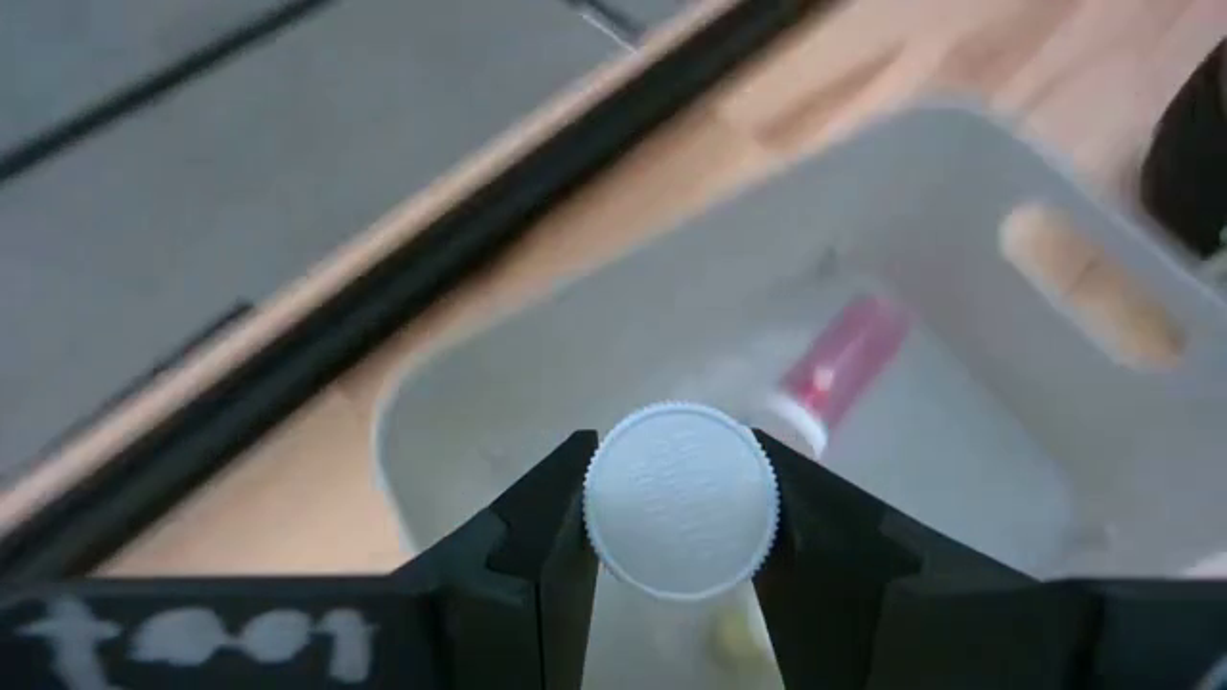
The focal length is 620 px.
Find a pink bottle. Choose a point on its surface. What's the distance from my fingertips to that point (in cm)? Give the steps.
Where the fingertips would meet: pixel (676, 460), depth ≈ 11.0 cm
Pink bottle: pixel (834, 365), depth ≈ 22.9 cm
Ahead = object depth - fingertip depth = 22.9 - 11.0 = 11.9 cm
Right of the fingertips ≈ 7.0 cm
Down from the fingertips ≈ -1.4 cm
Straight-line distance = sqrt(ahead^2 + right^2 + down^2) = sqrt(11.9^2 + 7.0^2 + (-1.4)^2) = 13.9 cm
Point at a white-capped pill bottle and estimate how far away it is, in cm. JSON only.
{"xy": [681, 503], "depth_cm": 8.1}
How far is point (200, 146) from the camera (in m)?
1.39
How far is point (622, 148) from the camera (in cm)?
27.5
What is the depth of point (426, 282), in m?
0.24
